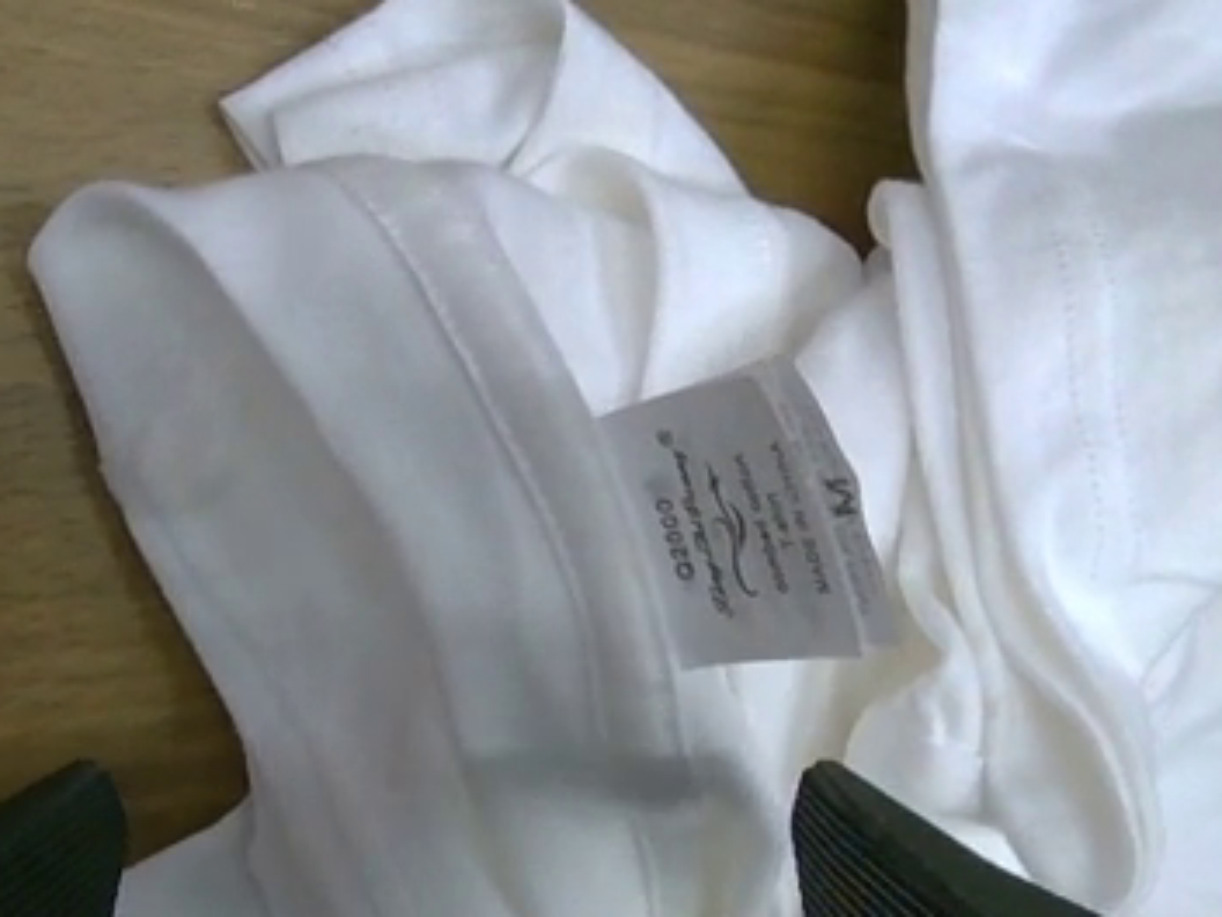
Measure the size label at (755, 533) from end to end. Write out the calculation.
Physical size ≈ 2.9 cm
Edge pixels: (705, 382), (797, 659)
Size in the image = √((797 − 705)² + (659 − 382)²) = 292 px
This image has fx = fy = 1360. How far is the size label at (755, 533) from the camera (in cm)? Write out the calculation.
Depth = focal length × physical size / size in the image = 1360 × 2.9 / 292 = 13.5 cm
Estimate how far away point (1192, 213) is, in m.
0.188
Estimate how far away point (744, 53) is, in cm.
21.3
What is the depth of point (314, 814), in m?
0.167
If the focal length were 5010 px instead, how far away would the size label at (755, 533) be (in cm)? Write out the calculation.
Depth = focal length × physical size / size in the image = 5010 × 2.9 / 292 = 49.8 cm
